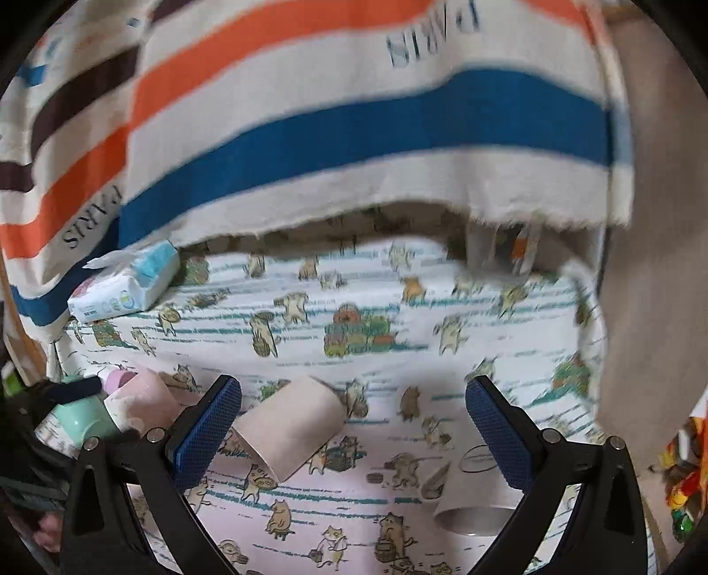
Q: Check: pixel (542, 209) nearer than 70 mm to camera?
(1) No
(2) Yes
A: (1)
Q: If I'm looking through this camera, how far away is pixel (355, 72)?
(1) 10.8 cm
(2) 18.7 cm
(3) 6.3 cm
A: (2)
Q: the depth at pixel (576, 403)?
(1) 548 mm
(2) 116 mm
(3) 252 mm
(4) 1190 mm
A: (3)
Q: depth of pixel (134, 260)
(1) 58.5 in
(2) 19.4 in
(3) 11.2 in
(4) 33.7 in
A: (3)
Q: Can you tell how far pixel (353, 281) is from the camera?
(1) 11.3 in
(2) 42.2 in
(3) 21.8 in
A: (1)
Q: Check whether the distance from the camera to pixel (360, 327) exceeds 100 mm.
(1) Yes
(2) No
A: (1)
